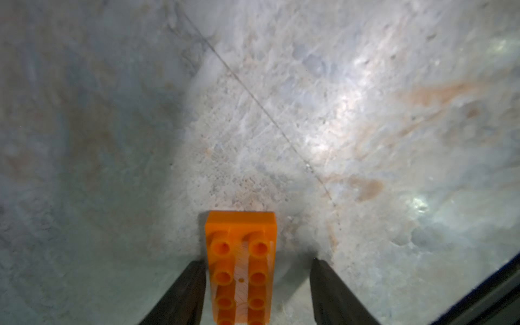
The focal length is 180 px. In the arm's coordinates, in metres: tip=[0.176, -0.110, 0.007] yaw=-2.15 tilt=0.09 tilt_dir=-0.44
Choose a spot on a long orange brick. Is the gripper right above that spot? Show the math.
Long orange brick: pixel (240, 267)
Going straight down, the gripper lands at: (256, 268)
Offset right in the picture: about -0.007 m
Offset up in the picture: about 0.009 m
Picture right, in the arm's axes = (cos(yaw), sin(yaw)) = (cos(-2.15), sin(-2.15)) = (-0.547, -0.837)
Picture up, in the arm's axes = (-sin(yaw), cos(yaw)) = (0.837, -0.547)
Move = offset right * picture right + offset up * picture up = -0.007 * (-0.547, -0.837) + 0.009 * (0.837, -0.547) = (0.011, 0.001) m
Target = tip + move = (0.176, -0.110) + (0.011, 0.001) = (0.187, -0.109) m
Distance to move = sqrt(0.011^2 + 0.001^2) = 0.011 m
Lined up (within 0.02 m)? 0.011 < 0.02, so yes
